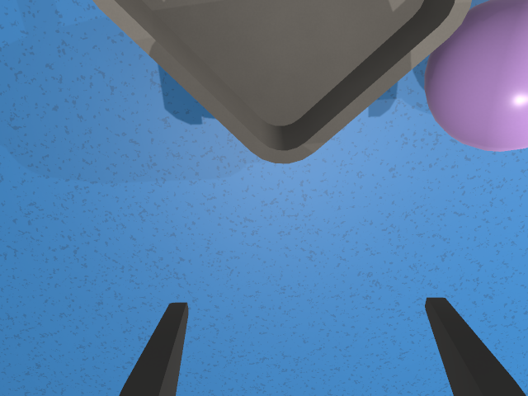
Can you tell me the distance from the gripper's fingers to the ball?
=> 4.4 inches
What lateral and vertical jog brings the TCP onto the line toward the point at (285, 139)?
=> 0.2 inches left / 1.0 inches up
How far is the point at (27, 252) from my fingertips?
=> 8.1 inches
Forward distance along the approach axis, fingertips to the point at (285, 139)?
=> 3.5 inches
